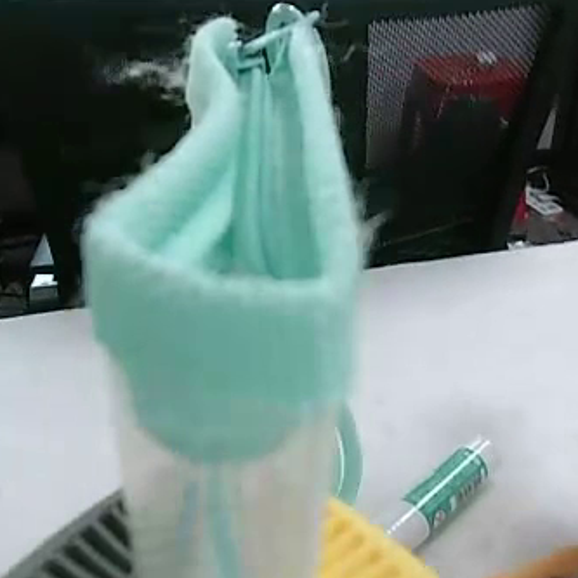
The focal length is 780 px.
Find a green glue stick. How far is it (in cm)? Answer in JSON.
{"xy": [429, 505], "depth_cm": 34.9}
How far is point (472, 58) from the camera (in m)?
0.608
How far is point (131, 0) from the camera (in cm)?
49.4
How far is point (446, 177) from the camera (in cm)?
70.5
